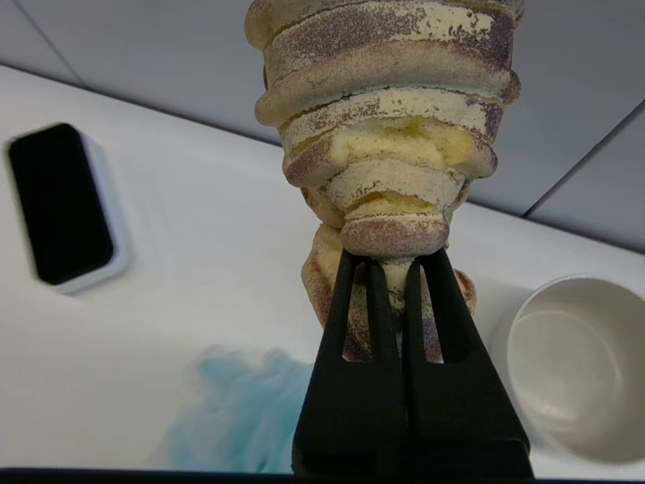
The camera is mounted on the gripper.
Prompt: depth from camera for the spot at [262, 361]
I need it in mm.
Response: 326mm.

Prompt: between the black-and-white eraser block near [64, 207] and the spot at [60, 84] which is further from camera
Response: The spot at [60, 84].

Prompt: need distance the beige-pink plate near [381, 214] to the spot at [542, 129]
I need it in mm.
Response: Not in this picture.

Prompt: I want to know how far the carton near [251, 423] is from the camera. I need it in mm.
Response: Not in the image.

